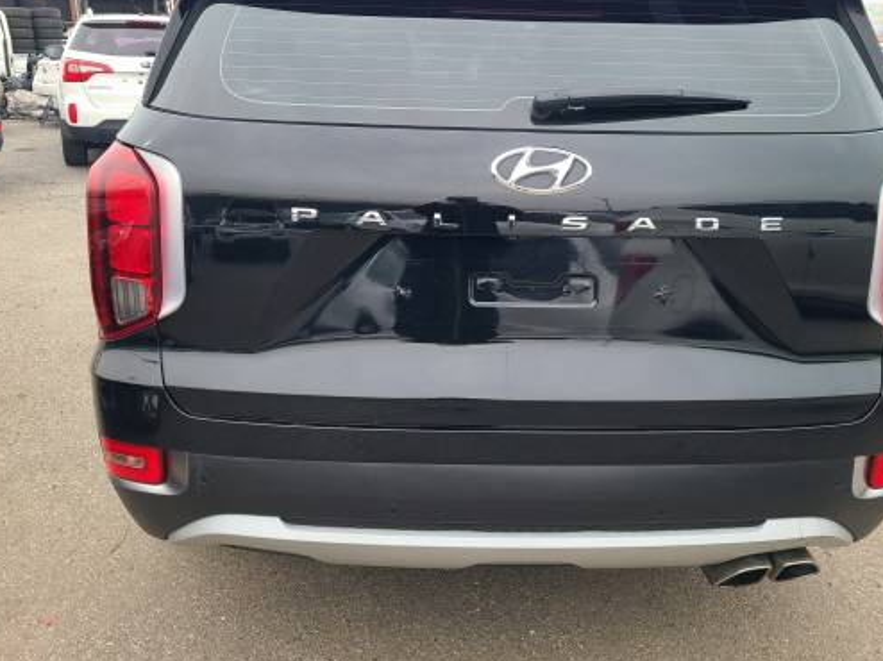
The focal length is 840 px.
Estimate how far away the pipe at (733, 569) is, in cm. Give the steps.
Edge pixels: (706, 579), (773, 566)
True span ~ 14.7 cm
Span in pixels = sqrt((773 - 706)**2 + (579 - 566)**2) = 68 px
Depth = focal length * true span / span in pixels = 840 * 14.7 / 68 = 181.6 cm
